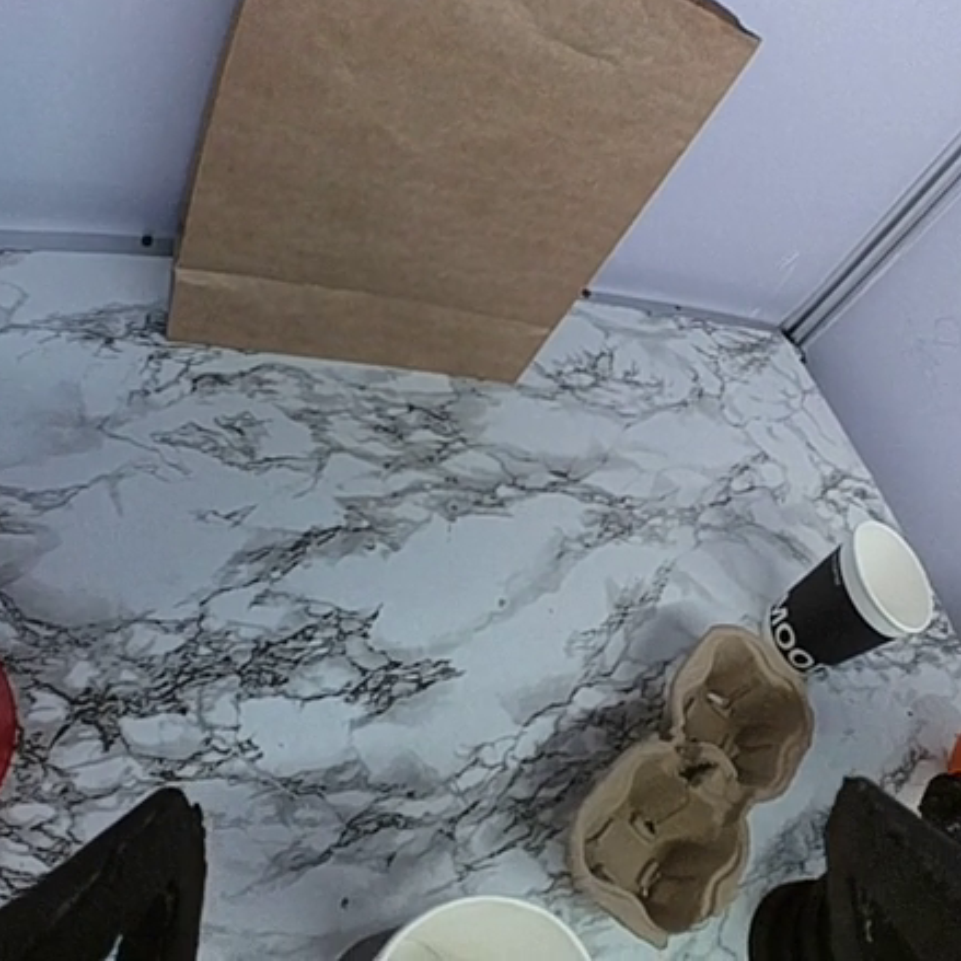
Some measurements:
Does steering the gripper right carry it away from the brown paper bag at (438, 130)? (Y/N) Y
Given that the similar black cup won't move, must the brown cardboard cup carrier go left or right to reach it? right
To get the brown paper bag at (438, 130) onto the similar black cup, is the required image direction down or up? down
